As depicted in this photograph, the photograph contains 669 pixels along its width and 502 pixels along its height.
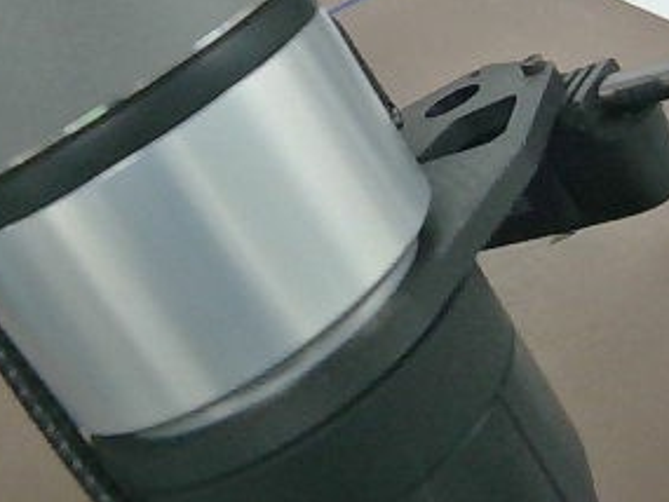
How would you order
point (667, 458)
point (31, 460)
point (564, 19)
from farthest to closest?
point (564, 19), point (31, 460), point (667, 458)

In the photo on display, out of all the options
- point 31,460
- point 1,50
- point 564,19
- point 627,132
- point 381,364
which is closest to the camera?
point 1,50

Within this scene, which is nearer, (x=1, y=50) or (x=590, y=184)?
(x=1, y=50)

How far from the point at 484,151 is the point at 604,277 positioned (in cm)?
53.1

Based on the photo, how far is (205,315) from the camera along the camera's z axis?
164 millimetres

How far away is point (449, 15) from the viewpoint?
1.003 metres

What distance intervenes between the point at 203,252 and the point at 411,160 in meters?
0.044

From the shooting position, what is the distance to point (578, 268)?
72.9 centimetres

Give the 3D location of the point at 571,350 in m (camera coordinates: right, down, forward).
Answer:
(0.147, 0.062, 0.680)

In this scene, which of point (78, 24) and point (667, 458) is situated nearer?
point (78, 24)

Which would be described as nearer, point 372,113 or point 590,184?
point 372,113

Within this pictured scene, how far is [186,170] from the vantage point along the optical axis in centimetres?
15.7

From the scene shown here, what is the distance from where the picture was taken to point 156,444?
0.175 m

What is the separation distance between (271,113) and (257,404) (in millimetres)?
45

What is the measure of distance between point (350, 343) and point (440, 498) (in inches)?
1.17

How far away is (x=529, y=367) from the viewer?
195mm

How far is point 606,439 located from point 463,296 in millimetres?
478

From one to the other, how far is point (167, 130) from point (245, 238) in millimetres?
20

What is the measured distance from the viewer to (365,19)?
3.397ft

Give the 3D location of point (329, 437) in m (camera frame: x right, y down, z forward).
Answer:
(-0.001, 0.029, 0.171)

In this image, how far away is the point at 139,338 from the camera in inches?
6.53

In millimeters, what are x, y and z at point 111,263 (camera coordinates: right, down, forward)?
(-33, 2, 161)

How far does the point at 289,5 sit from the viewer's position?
16.6 cm
